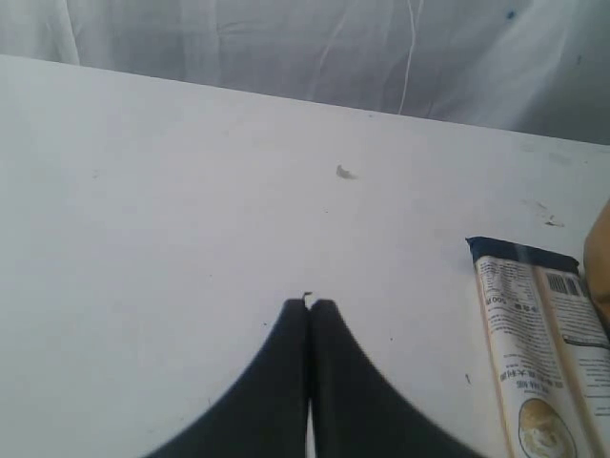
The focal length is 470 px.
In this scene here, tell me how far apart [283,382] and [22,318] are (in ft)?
0.987

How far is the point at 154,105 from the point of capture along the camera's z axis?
635mm

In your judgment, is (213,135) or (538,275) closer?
(538,275)

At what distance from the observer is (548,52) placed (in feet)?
2.346

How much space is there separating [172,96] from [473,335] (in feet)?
1.675

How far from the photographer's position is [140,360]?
0.297 meters

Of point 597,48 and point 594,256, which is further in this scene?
point 597,48

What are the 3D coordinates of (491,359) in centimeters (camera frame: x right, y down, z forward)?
(12.6, 10.1, 31.8)

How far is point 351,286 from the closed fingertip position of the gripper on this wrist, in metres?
0.263

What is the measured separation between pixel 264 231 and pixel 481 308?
0.192 meters

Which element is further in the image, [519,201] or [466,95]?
[466,95]

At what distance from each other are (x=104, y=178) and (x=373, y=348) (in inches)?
12.16

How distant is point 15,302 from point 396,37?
0.632 meters

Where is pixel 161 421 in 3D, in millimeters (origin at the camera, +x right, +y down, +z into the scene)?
(-80, 120, 267)

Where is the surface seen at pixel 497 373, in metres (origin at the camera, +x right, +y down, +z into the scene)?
(0.124, 0.106, 0.303)

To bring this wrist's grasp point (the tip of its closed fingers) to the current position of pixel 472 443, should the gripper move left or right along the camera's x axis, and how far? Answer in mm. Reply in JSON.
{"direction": "right", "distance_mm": 97}

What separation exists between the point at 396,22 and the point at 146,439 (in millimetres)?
666

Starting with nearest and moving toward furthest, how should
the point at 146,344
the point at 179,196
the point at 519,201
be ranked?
the point at 146,344
the point at 179,196
the point at 519,201

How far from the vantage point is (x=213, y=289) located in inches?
14.01

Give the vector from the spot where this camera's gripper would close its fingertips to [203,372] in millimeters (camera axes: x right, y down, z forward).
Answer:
(-64, 71, 176)

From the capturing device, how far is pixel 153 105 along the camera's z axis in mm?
635

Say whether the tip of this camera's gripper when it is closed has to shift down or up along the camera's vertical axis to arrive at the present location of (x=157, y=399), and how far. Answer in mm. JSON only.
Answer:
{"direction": "down", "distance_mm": 80}

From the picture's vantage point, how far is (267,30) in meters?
0.758

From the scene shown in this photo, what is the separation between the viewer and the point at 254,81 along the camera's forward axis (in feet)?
2.640

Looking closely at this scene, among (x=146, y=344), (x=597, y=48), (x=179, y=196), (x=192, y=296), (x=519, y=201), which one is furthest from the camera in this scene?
(x=597, y=48)

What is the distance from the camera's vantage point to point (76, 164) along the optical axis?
483mm

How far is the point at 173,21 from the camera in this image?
763mm
